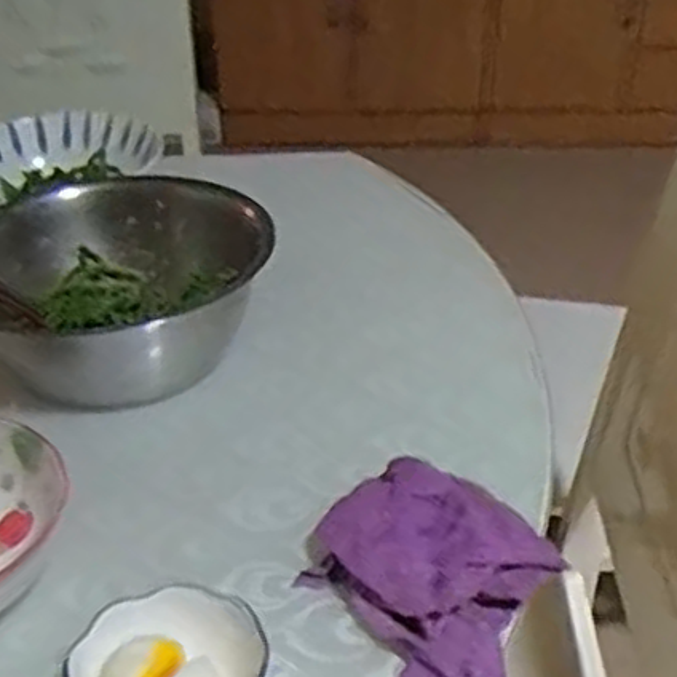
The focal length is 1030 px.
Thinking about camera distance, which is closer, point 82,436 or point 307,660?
point 307,660

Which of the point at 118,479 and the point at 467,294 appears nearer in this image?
the point at 118,479

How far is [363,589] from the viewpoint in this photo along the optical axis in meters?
0.59

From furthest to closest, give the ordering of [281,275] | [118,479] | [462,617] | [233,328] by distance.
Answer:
[281,275] > [233,328] > [118,479] > [462,617]

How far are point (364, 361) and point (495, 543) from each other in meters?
0.25

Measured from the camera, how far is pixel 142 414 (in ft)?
2.56

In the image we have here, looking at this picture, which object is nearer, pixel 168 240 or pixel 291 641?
pixel 291 641

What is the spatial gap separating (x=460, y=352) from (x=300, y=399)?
135mm

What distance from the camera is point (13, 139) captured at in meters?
1.04

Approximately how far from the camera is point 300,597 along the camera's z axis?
60.3 cm

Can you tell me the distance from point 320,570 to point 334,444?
0.411 ft

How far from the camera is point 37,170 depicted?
1.02 m

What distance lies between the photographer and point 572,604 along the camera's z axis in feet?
3.42

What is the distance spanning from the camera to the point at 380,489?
0.64 meters

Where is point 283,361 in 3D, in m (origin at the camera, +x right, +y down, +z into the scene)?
(-0.043, 0.019, 0.809)

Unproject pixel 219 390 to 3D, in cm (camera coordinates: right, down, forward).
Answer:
(-9.2, 4.1, 79.7)

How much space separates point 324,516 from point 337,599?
0.06m

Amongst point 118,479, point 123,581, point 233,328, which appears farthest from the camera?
point 233,328

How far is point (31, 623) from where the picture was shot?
1.950 ft

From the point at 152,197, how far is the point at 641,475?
19.45 inches

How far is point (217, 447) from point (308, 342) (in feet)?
0.46

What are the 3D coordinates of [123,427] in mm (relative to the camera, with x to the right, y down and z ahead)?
(-159, 66, 764)

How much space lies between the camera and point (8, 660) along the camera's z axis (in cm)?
57.5
